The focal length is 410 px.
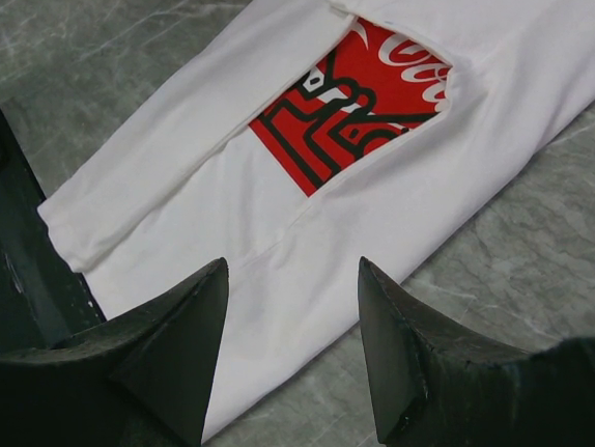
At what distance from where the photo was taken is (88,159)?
0.428 m

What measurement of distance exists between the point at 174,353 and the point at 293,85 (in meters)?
0.306

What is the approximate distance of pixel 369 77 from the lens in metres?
0.334

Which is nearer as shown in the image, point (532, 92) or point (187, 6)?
point (532, 92)

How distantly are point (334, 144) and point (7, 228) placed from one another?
368 millimetres

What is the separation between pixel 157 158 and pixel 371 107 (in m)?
0.206

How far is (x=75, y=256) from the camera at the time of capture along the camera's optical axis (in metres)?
0.394

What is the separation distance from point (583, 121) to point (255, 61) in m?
0.266

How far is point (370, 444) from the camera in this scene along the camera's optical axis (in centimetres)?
28.9

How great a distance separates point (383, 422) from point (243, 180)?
281 millimetres

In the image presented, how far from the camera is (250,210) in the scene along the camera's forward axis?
1.148 ft

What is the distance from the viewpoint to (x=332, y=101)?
0.342 m

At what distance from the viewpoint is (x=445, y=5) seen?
0.317m

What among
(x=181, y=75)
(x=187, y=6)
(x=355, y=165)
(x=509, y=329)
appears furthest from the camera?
(x=187, y=6)

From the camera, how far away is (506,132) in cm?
28.2

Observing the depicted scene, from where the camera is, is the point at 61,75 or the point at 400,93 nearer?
the point at 400,93

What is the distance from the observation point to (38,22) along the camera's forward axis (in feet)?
1.628

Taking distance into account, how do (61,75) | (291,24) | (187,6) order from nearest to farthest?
(291,24)
(187,6)
(61,75)

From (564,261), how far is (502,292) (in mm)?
45

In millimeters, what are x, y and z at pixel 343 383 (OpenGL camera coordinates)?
(34, -119, -303)

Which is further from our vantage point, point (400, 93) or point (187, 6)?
point (187, 6)

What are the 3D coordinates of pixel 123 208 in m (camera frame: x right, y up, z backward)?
(-0.166, 0.014, -0.391)

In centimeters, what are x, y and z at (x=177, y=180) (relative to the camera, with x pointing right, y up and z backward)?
(-11.1, 3.9, -37.9)
